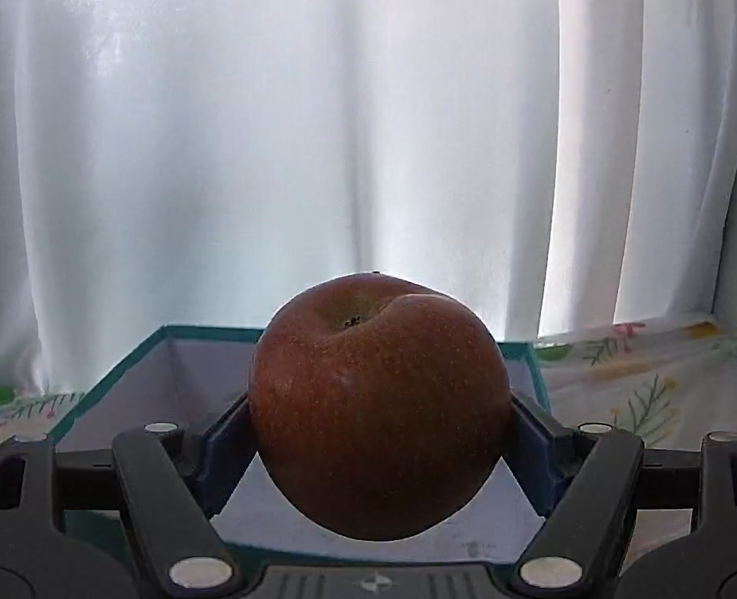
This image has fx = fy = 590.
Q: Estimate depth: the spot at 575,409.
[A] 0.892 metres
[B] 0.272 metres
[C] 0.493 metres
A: C
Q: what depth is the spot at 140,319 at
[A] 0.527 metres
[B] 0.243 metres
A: A
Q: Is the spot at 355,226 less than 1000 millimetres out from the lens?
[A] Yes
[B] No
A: A
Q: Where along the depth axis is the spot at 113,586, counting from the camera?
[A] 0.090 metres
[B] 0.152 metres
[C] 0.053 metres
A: C
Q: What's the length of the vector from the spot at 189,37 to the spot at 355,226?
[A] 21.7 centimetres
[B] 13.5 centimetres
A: A
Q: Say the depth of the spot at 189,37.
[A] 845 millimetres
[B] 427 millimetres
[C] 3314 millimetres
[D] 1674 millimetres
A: B
